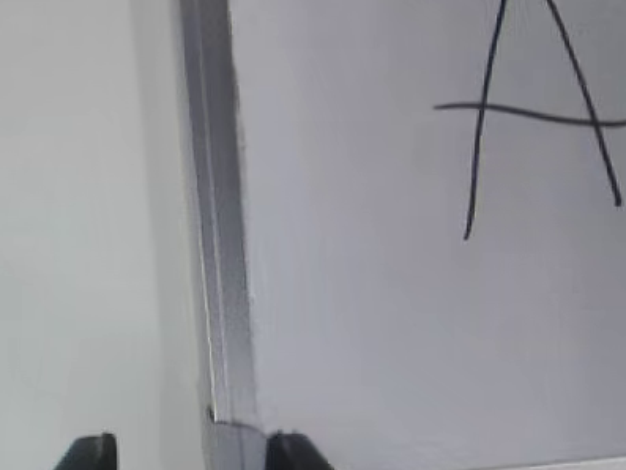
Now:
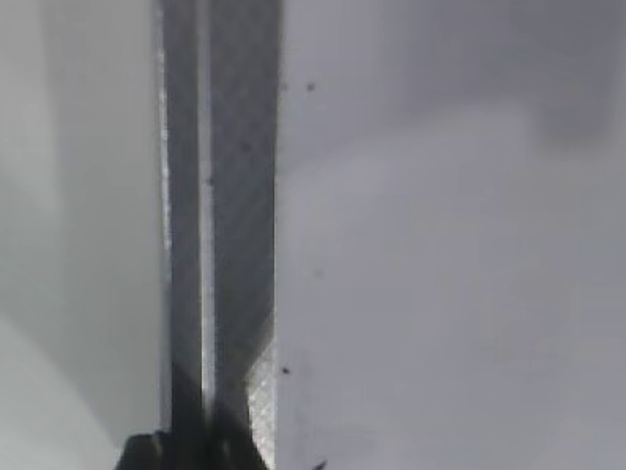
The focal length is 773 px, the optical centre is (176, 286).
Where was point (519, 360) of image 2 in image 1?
out of view
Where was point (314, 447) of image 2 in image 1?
out of view
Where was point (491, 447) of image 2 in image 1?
out of view
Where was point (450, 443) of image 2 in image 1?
out of view
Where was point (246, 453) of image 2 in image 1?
on the gripper
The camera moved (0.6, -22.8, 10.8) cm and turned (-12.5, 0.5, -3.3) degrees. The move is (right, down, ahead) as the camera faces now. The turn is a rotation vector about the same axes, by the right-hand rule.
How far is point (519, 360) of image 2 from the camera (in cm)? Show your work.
Same point in image 1: out of view, so can't triangulate
Depth: about 11.3 cm
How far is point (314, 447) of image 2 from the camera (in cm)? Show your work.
Same point in image 1: out of view, so can't triangulate
Depth: about 11.7 cm
